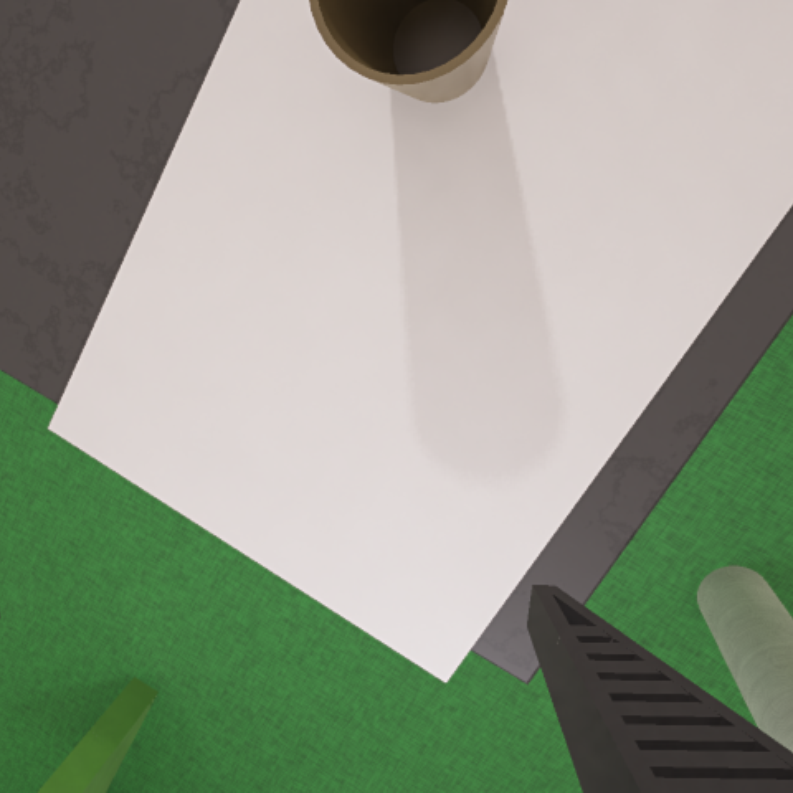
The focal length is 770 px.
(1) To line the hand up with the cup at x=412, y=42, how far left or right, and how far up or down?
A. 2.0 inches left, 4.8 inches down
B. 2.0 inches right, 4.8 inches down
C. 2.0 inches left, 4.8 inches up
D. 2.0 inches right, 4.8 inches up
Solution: D
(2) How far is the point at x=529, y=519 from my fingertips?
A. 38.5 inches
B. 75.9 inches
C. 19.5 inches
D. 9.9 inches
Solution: D
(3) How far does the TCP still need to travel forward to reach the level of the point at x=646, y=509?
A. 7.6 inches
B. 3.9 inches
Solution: A
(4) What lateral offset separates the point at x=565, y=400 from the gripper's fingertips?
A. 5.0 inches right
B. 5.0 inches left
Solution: A
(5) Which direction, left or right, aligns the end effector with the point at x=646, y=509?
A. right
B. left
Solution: A
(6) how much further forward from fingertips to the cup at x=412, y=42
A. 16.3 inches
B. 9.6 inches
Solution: B
